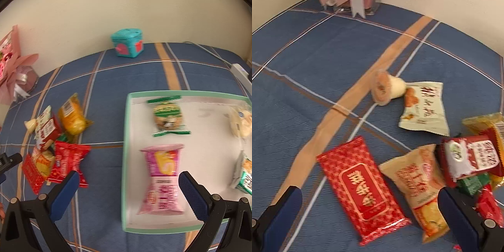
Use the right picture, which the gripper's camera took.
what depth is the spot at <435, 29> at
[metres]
I'd estimate 0.346m.
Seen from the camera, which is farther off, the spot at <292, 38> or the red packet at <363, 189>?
The farther one is the spot at <292, 38>.
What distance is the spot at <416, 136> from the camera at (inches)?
The spot at <416, 136> sits about 8.3in away.
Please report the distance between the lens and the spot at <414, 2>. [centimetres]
Depth: 36.3cm.
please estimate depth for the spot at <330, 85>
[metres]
It's 0.240m away.
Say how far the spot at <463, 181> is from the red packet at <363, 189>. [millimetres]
approx 114mm
